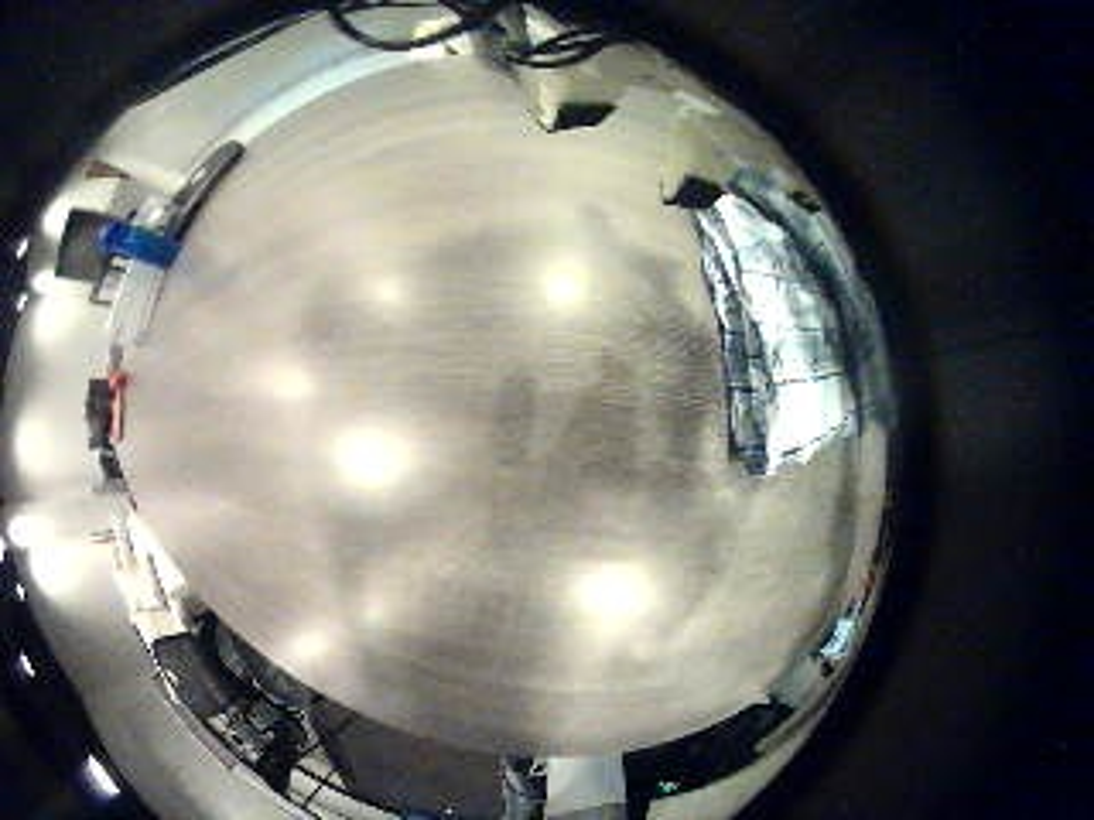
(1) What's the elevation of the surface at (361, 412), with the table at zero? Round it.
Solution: Around 0.00 metres
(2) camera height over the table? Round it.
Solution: Around 0.12 metres
